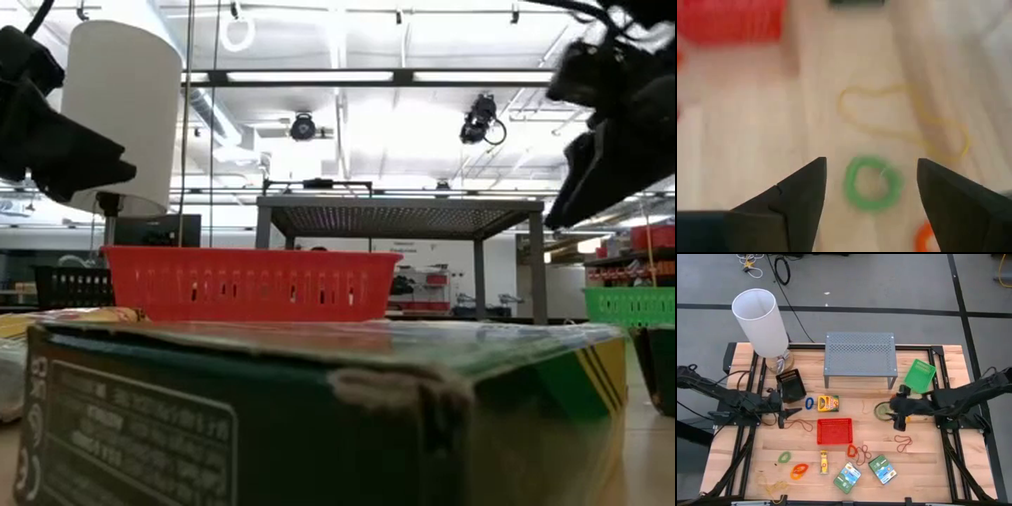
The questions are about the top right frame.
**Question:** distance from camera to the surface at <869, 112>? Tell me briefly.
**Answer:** Looking through the camera, the surface at <869, 112> is about 230 mm away.

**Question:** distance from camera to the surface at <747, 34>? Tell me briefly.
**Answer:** Looking through the camera, the surface at <747, 34> is about 226 mm away.

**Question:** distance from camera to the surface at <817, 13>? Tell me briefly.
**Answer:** Looking through the camera, the surface at <817, 13> is about 265 mm away.

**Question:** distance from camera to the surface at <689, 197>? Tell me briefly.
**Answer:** Looking through the camera, the surface at <689, 197> is about 188 mm away.

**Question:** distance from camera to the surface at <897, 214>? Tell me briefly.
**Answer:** Looking through the camera, the surface at <897, 214> is about 201 mm away.

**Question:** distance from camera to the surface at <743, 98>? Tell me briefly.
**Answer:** Looking through the camera, the surface at <743, 98> is about 221 mm away.

